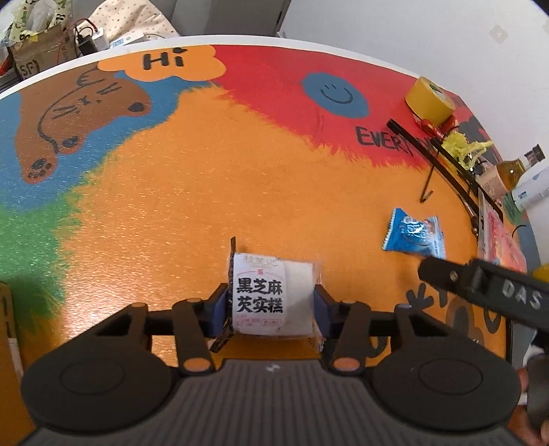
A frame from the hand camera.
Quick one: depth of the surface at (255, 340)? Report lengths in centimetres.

around 16.3 cm

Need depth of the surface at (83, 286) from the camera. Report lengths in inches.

around 5.6 in

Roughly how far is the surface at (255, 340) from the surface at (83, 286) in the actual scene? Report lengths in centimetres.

around 13.0 cm

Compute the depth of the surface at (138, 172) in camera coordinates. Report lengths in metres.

around 0.184 m

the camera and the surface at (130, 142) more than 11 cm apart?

yes

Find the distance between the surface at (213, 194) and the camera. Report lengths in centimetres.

around 19.5 cm

